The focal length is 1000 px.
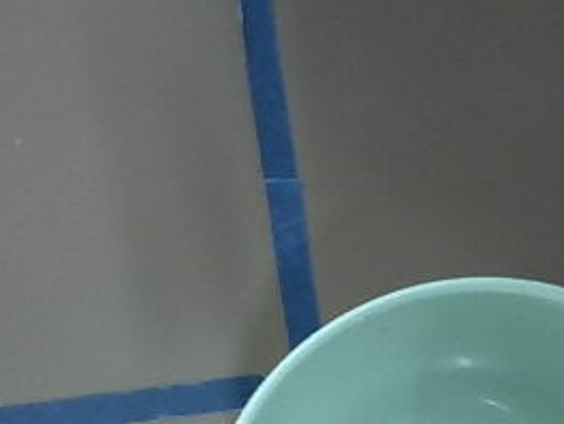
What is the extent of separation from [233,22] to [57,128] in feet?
0.189

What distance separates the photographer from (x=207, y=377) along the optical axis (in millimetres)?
286

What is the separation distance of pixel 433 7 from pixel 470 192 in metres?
0.052

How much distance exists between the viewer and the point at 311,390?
0.800ft

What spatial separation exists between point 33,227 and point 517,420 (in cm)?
14.6

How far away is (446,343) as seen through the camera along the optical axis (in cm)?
25.6

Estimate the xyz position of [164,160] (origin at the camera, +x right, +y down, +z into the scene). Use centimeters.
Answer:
(-3.3, -1.4, 28.5)

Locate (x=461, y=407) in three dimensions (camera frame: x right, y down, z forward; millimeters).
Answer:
(49, 54, 268)

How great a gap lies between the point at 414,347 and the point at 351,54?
84mm

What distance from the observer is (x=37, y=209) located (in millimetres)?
288

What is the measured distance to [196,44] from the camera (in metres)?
0.284

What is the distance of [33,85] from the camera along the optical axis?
0.287m

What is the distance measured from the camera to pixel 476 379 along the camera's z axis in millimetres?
266

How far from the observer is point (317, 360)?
233 millimetres

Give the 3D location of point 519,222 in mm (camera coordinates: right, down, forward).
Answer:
(67, 3, 279)

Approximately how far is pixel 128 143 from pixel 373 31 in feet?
0.247

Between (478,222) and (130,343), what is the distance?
0.105 meters

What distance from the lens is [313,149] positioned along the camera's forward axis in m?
0.283
